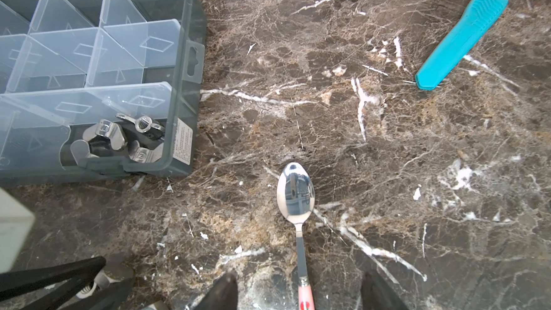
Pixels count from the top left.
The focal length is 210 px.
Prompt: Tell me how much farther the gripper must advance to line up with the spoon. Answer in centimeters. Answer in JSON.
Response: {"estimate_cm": 9.2}

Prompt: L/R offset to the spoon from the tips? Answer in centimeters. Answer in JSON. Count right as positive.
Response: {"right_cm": -0.3}

